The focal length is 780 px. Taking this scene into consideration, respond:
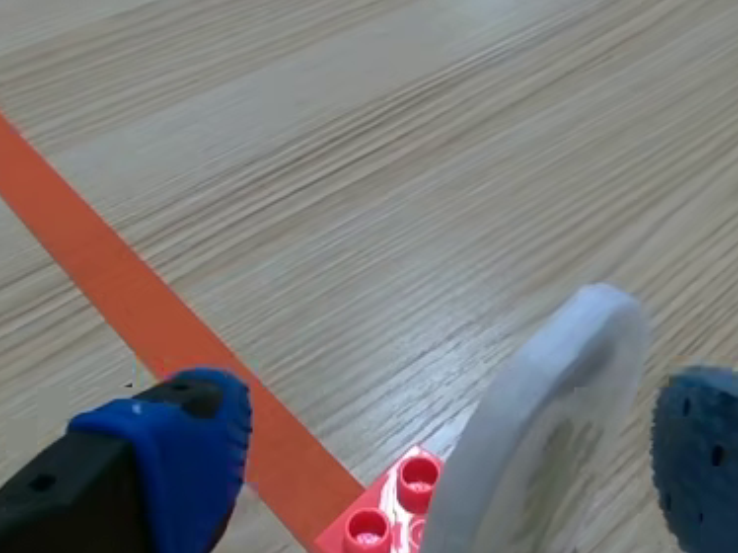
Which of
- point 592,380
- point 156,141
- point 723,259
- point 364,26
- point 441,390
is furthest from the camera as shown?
point 364,26

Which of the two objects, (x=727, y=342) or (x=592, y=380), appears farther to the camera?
(x=727, y=342)

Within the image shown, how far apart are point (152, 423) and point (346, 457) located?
0.293 feet

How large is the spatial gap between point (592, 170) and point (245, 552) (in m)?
0.17

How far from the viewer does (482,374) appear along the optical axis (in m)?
0.20

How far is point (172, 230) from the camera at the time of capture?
0.24 meters

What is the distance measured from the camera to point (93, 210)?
0.25 meters

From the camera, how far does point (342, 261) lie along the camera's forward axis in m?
0.23

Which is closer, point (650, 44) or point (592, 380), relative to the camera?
point (592, 380)

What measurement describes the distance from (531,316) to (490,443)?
13.2 centimetres

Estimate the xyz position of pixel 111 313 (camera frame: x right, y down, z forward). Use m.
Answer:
(-0.072, 0.010, 0.218)

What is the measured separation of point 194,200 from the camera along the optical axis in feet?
0.83

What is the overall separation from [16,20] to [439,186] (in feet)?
0.67

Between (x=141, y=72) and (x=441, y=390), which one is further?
(x=141, y=72)

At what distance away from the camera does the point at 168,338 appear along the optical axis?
211 mm

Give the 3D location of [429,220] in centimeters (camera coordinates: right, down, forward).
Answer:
(1.9, -1.7, 24.4)

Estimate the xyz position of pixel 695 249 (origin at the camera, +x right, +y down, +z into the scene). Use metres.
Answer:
(0.098, -0.008, 0.232)

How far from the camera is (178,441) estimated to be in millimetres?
103

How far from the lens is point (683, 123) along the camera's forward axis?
28.0cm

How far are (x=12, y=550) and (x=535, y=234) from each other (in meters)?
0.19

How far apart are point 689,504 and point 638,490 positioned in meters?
0.06

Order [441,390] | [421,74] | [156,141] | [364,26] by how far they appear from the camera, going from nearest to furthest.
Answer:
[441,390], [156,141], [421,74], [364,26]

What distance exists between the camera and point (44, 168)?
26.6 cm
